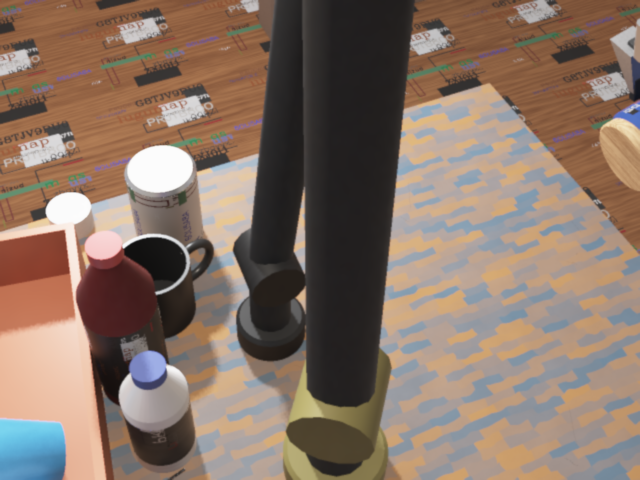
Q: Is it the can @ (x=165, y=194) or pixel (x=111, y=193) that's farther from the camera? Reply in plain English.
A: Pixel (x=111, y=193) sits farther back.
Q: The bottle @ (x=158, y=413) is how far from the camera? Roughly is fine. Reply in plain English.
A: 76 cm.
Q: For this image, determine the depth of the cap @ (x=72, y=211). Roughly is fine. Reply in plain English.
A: Depth: 100 cm.
